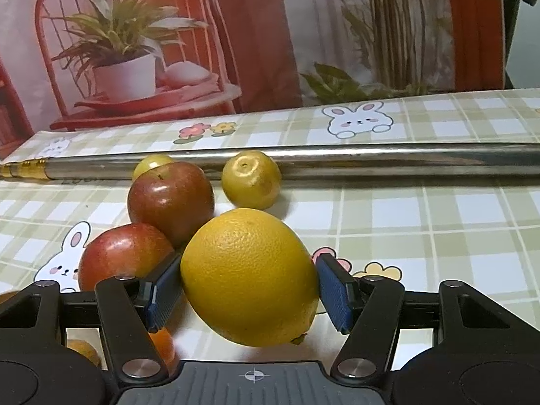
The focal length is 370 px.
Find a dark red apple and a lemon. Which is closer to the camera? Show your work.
Dark red apple: pixel (132, 249), depth ≈ 20.4 cm
Lemon: pixel (246, 271), depth ≈ 11.9 cm
Compare the depths: 11.9 < 20.4
Closer: lemon
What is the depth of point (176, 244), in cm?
26.1
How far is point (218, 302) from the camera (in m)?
0.120
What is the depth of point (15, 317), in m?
0.070
